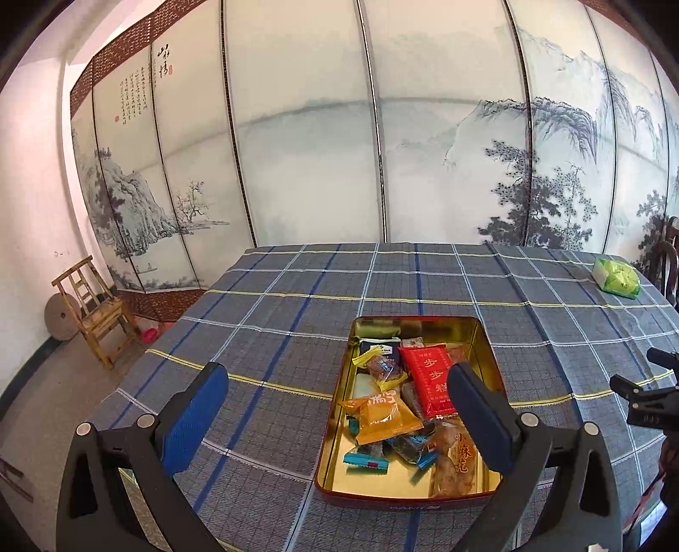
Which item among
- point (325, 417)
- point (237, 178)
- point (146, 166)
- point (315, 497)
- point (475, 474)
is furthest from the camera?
point (146, 166)

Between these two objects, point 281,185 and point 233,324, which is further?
point 281,185

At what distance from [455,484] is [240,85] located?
1109 mm

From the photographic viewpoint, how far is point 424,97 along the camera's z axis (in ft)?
1.938

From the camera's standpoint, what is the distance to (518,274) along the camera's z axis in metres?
0.493

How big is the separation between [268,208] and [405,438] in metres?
0.870

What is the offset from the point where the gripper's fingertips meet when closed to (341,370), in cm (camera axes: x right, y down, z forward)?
(0.4, 5.4, 14.4)

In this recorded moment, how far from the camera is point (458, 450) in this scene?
0.189 metres

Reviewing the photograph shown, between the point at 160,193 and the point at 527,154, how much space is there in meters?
1.545

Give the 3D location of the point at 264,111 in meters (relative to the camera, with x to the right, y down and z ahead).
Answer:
(-0.246, -0.596, 0.707)

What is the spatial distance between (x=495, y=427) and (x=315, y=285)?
0.494m

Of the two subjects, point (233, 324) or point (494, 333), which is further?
point (233, 324)

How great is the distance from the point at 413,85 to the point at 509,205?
0.480 metres

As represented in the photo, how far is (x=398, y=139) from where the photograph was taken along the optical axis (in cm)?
68.2

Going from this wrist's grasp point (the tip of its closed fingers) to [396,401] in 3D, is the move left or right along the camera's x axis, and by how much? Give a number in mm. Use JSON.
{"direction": "right", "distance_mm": 56}

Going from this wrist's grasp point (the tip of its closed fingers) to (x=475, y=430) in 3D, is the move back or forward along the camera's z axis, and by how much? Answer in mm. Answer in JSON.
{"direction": "back", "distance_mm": 57}

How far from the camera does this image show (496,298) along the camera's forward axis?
16.93 inches

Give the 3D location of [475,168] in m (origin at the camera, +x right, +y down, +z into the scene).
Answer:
(0.423, -0.370, 0.663)

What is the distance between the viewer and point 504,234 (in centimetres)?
73.7

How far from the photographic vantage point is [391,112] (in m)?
0.642

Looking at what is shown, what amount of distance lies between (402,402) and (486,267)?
17.35 inches

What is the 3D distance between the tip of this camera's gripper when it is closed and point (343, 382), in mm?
164

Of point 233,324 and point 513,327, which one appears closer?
point 513,327

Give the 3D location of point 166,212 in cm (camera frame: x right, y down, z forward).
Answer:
(-86.6, -38.6, 107.3)

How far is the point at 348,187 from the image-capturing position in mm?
800

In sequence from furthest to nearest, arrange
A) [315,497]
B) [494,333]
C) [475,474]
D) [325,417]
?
[494,333] → [325,417] → [315,497] → [475,474]

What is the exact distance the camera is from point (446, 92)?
0.561 metres
